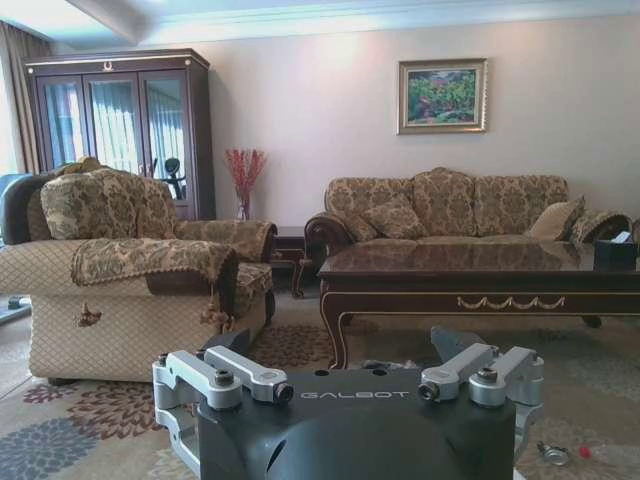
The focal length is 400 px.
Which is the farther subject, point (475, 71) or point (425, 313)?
point (475, 71)

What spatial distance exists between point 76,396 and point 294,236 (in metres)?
1.786

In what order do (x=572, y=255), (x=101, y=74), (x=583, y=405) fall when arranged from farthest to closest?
1. (x=101, y=74)
2. (x=572, y=255)
3. (x=583, y=405)

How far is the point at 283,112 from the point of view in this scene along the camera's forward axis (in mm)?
3824

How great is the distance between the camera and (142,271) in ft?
4.972

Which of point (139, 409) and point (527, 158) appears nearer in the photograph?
point (139, 409)

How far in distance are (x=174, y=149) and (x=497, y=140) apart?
299.2 centimetres

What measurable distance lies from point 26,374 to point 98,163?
112.3cm

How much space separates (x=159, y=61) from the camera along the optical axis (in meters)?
3.427

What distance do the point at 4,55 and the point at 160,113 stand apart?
146.1cm

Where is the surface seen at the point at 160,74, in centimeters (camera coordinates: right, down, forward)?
(-144.2, -152.1, 347.6)

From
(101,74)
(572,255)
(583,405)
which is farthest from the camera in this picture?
(101,74)

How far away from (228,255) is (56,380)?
111.4 cm

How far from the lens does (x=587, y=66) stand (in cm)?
349.7

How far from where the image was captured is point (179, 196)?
3.615m

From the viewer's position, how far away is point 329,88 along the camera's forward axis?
147.68 inches

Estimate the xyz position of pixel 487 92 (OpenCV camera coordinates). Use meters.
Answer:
(1.520, -1.413, 3.614)

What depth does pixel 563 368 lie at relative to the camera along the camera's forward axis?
1.904 m

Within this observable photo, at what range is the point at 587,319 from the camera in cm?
247.4

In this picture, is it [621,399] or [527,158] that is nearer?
[621,399]

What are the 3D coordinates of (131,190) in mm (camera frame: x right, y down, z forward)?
(-1031, -297, 2115)

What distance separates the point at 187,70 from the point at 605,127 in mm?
3783

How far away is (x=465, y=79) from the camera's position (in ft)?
11.818
